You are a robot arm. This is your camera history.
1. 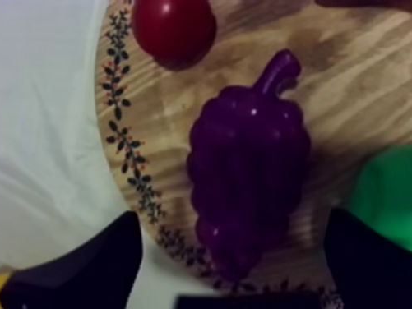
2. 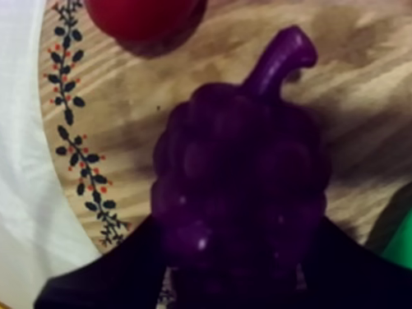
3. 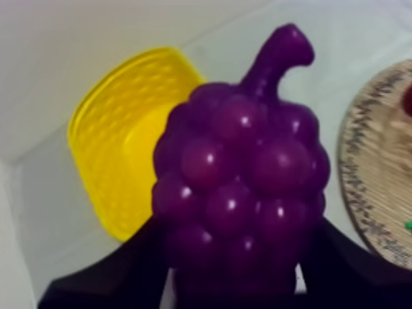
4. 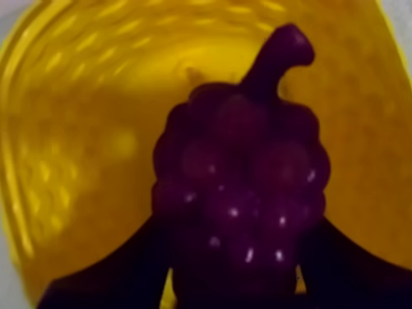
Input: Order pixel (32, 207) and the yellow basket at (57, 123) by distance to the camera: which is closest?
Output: pixel (32, 207)
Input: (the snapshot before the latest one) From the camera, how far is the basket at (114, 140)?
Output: 48.5 centimetres
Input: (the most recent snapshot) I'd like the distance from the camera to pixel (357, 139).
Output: 15.4 centimetres
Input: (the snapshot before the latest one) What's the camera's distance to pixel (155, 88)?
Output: 47.4 centimetres
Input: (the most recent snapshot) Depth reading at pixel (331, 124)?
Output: 17.4 centimetres
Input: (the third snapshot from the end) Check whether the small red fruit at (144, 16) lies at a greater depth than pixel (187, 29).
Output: no
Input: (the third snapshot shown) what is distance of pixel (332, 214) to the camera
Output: 37.2 centimetres
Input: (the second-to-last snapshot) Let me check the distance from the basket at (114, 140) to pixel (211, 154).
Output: 41.4 centimetres
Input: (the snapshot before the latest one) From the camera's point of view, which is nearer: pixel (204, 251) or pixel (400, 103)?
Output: pixel (204, 251)
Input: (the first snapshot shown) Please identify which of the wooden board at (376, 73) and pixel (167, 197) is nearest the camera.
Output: the wooden board at (376, 73)
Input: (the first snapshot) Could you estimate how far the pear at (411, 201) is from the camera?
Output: 11.8 centimetres
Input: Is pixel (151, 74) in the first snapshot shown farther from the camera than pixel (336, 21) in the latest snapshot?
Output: yes
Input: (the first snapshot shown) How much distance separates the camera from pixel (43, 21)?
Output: 26.6 centimetres
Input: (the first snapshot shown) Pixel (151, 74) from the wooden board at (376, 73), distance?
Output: 15.1 centimetres
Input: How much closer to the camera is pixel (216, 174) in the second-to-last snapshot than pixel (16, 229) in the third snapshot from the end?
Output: 11.4 centimetres
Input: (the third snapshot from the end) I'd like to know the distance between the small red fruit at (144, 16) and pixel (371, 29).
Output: 9.6 centimetres
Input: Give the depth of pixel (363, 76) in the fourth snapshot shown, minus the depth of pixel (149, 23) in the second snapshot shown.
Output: 2.1 centimetres
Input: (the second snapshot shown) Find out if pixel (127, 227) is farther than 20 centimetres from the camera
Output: no
